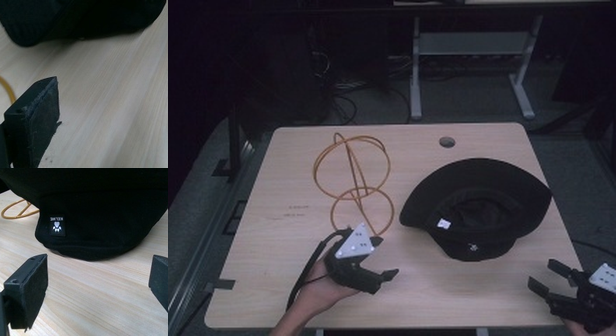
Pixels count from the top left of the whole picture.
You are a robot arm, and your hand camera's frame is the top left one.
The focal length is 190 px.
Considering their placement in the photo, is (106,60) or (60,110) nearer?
(60,110)

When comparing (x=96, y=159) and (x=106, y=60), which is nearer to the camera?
(x=96, y=159)

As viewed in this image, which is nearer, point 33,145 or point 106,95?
point 33,145

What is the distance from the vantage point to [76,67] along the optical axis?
0.731ft

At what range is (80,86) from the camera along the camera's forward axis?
0.208 m

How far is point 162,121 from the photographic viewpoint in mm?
175

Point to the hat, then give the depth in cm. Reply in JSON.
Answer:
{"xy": [71, 2], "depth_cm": 16.9}

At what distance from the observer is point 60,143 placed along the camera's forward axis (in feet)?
0.583

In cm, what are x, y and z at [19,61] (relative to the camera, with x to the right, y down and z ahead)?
(-7.6, -2.7, 23.7)

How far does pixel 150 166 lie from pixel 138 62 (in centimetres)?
11.3

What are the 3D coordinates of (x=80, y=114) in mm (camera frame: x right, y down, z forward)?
(-3, 30, 191)

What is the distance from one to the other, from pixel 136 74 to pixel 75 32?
92mm

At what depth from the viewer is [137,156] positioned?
0.532 feet

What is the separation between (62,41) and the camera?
248 mm

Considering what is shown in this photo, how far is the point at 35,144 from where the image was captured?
7.6cm

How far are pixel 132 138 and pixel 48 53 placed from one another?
5.55 inches

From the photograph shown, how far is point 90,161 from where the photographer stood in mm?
166
